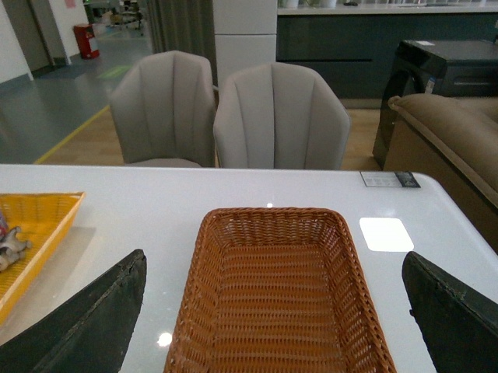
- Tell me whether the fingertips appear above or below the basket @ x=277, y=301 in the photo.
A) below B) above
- B) above
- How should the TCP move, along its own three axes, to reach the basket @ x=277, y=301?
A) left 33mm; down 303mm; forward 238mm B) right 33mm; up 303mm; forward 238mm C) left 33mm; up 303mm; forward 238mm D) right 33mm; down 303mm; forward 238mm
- D) right 33mm; down 303mm; forward 238mm
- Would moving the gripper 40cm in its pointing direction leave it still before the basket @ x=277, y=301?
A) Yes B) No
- B) No
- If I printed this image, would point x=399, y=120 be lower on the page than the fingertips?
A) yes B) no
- B) no
